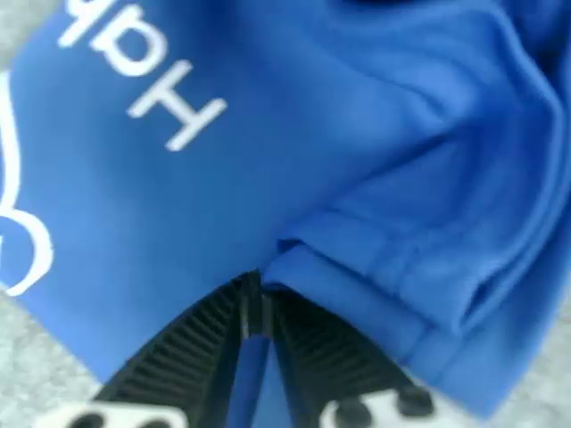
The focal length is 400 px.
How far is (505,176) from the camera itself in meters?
0.110

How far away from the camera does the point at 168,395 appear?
0.267 feet

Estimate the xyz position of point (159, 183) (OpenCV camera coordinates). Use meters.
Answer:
(-0.041, -0.010, 0.131)

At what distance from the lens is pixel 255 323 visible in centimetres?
12.2

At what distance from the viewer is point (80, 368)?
15.7cm

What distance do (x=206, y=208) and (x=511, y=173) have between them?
0.295ft

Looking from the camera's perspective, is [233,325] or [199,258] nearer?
[233,325]

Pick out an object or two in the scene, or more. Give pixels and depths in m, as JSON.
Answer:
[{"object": "blue shirt", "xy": [356, 134], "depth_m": 0.121}]

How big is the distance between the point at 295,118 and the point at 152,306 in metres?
0.079

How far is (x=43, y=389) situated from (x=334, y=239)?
13.4 cm

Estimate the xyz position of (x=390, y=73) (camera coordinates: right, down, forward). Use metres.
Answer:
(0.030, -0.040, 0.115)

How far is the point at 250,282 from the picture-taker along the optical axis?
0.409ft

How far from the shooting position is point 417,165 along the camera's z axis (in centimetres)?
11.7

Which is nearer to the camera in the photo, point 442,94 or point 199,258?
point 442,94

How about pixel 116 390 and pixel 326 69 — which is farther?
pixel 326 69

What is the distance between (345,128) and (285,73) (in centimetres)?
2.5

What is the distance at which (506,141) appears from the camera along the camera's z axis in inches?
4.36

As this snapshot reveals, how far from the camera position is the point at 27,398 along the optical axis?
16.2cm
